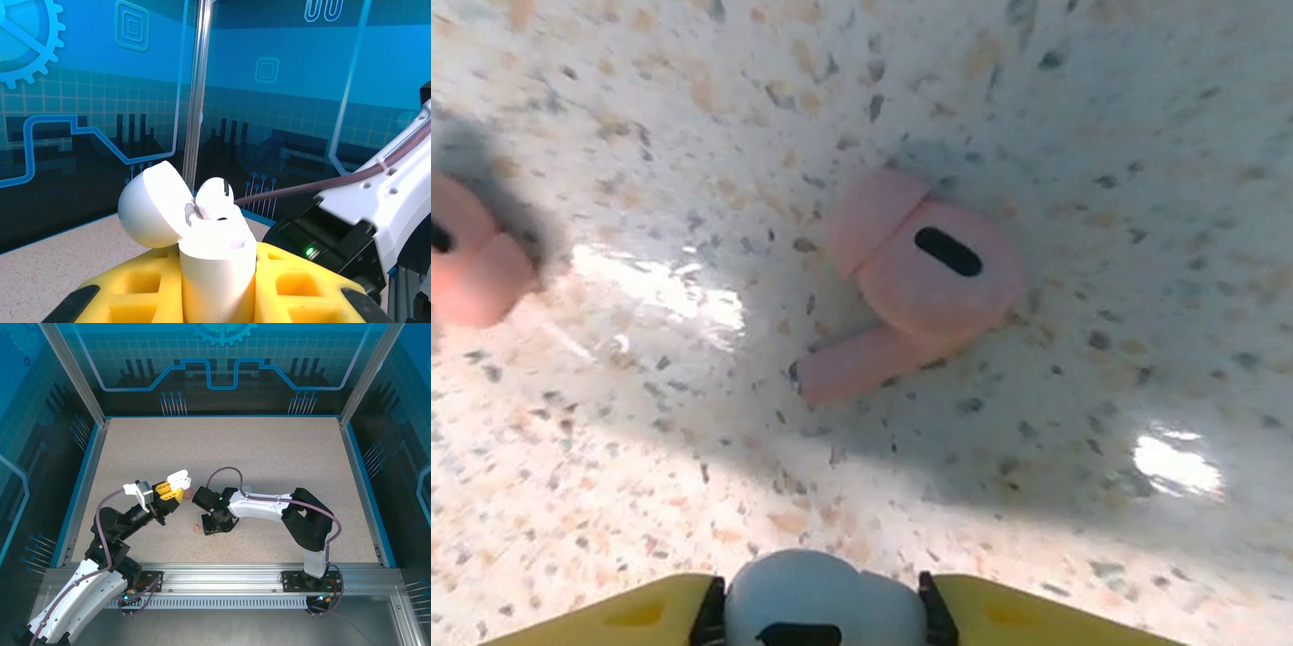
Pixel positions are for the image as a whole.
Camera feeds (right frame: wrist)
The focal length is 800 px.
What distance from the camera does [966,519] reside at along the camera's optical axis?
0.11m

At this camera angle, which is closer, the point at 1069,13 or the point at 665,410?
the point at 1069,13

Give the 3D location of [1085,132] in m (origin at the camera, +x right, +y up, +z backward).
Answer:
(0.024, 0.020, -0.087)

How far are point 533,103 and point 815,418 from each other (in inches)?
2.10

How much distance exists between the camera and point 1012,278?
0.08 metres

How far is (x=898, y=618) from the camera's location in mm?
87

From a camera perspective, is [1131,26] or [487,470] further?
[487,470]

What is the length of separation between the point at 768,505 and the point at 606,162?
0.05 m

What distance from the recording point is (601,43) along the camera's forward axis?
9.2 centimetres

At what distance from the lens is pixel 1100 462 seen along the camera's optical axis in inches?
4.01

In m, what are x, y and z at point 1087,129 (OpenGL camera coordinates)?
(0.024, 0.021, -0.087)

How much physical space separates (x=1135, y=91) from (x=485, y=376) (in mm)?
94

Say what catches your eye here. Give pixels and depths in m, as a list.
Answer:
- white earbud [803, 630]: 0.083 m
- table [1176, 23]: 0.082 m

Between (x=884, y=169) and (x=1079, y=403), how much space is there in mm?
38

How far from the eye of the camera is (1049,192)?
90 mm

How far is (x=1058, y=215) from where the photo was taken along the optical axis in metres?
0.09

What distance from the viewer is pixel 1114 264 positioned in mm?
92
